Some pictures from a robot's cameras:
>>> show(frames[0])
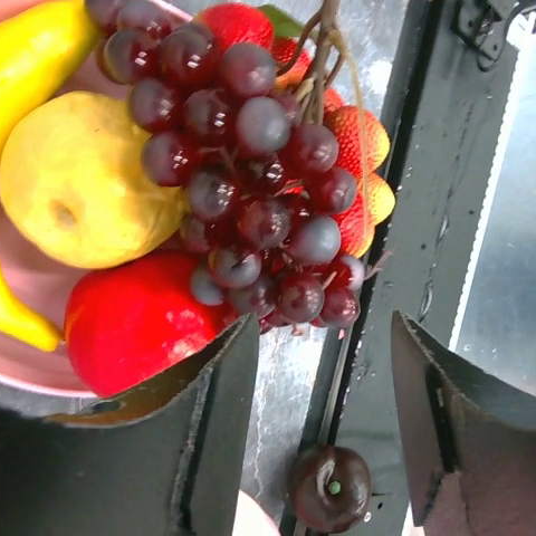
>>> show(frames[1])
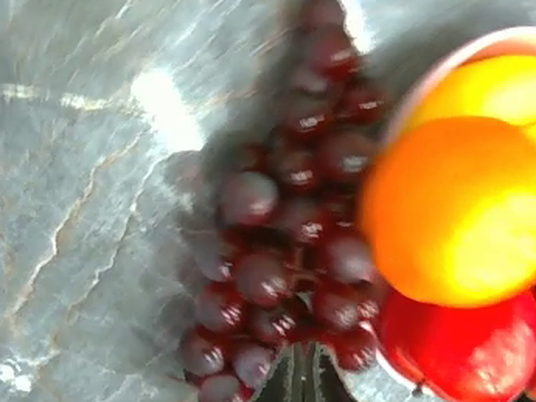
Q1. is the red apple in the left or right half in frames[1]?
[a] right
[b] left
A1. [a]

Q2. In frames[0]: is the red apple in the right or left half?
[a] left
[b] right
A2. [a]

